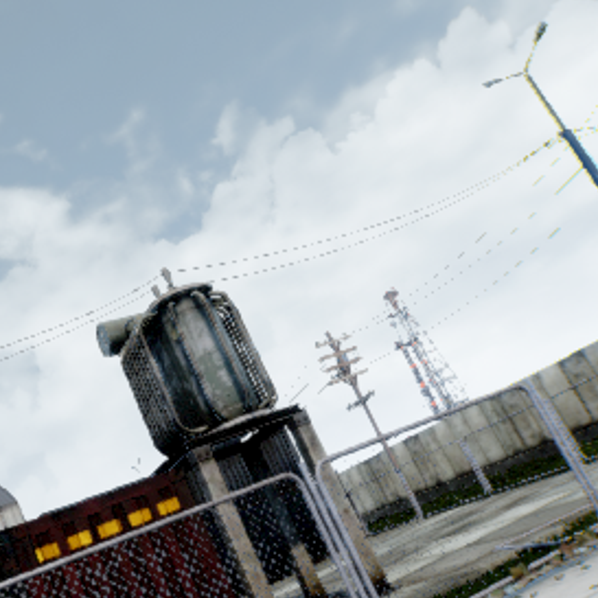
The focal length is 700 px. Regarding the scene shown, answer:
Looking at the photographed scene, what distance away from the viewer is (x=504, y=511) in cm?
1822

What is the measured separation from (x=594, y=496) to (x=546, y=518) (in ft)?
15.1

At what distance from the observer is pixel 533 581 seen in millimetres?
8600

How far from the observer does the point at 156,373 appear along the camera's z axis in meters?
12.8

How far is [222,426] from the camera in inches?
490

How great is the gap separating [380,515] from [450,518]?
20.7m

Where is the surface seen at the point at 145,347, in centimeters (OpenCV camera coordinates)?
(-298, 99, 1298)

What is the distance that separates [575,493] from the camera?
1586cm

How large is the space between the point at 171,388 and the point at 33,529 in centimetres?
550

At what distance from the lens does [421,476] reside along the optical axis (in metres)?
39.8

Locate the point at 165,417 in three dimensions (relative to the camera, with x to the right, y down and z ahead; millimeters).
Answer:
(-2599, 2316, 12908)

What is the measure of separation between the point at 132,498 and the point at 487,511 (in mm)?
13549

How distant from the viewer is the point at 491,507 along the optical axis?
68.9 feet

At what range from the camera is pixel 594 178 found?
1911 centimetres

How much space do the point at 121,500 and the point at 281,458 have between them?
24.0 metres

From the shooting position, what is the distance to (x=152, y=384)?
516 inches

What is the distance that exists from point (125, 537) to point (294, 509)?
23367 mm

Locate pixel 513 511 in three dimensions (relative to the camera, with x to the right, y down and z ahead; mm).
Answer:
(4837, 5144, 17370)
